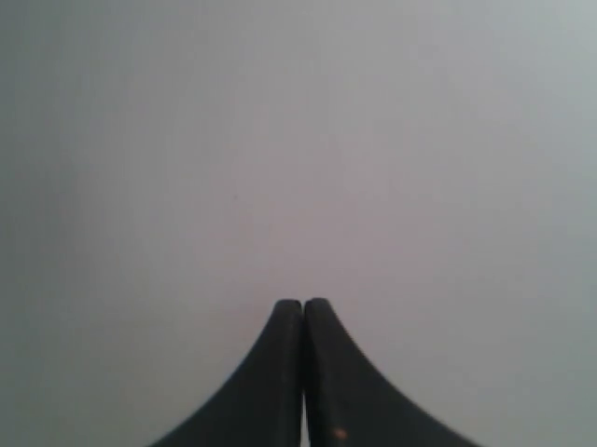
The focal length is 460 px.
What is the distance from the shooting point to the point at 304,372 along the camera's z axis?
10.1 centimetres

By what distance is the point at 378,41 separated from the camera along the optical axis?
28.8cm

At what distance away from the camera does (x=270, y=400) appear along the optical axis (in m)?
0.07

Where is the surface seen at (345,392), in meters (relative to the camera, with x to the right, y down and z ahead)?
(0.008, 0.030, 0.075)

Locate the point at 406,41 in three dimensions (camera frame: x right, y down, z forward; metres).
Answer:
(0.068, -0.102, 0.289)

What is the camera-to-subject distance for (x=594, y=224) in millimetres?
281

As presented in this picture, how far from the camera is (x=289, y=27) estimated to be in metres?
0.28

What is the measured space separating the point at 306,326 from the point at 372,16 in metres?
0.24

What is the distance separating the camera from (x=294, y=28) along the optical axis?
28.4 centimetres

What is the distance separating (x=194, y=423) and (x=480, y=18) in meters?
0.30

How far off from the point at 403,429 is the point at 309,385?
0.114 feet

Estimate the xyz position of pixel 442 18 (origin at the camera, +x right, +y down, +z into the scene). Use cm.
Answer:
(9.1, -11.8, 29.2)

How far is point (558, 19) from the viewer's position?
0.30 m

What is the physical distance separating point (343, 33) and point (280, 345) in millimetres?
239

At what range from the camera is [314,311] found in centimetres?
10.9

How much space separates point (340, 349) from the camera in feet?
0.29
